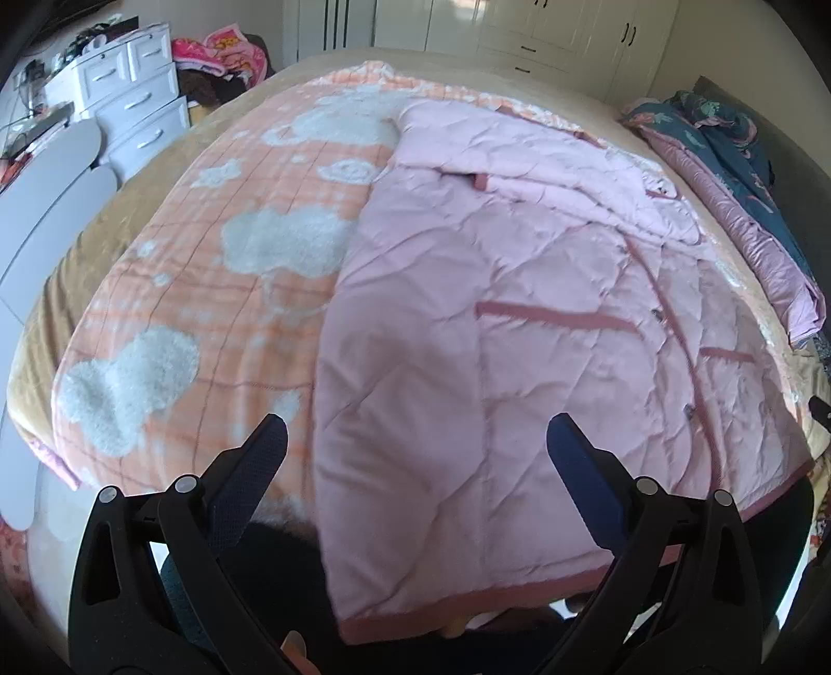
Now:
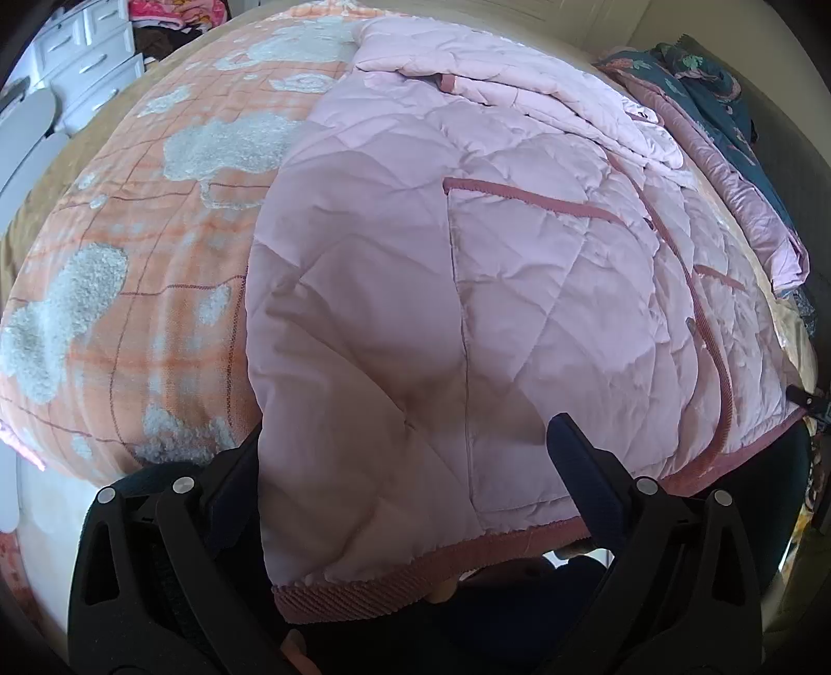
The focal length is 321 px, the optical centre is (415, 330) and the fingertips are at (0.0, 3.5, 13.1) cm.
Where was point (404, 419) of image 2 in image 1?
[436, 506]
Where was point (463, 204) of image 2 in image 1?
[491, 329]
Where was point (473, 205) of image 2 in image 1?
[499, 331]
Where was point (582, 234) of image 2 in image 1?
[591, 348]
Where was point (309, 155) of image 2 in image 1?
[362, 277]
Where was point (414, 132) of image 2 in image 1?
[451, 252]
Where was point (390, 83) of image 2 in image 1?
[429, 184]
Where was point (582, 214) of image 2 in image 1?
[593, 326]
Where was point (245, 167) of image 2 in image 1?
[302, 269]
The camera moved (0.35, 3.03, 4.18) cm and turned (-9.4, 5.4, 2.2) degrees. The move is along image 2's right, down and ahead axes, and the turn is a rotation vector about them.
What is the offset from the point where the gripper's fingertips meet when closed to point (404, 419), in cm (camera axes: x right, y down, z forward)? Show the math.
Same point in image 1: (436, 506)
Lens distortion: too large to triangulate
Depth by eye ≈ 10.9 cm
Right of the camera = (x - centre x) · depth / focal length = (404 - 415) · 10.9 / 321 = -0.4 cm
Down from the camera = (y - centre y) · depth / focal length = (419 - 330) · 10.9 / 321 = 3.0 cm
Offset = (right, down, depth) - fingertips = (-0.4, 3.0, 10.9) - (0.0, 3.5, 13.1) = (-0.4, -0.5, -2.2) cm
Between the fingers? yes
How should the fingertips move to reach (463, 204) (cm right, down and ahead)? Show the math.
Same point in image 1: (491, 329)
Lens distortion: too large to triangulate
Depth by eye ≈ 15.2 cm
Right of the camera ≈ 2.4 cm
Down from the camera ≈ -6.4 cm
Offset = (right, down, depth) - fingertips = (2.4, -6.4, 15.2) - (0.0, 3.5, 13.1) = (2.4, -9.9, 2.1) cm
Between the fingers? no
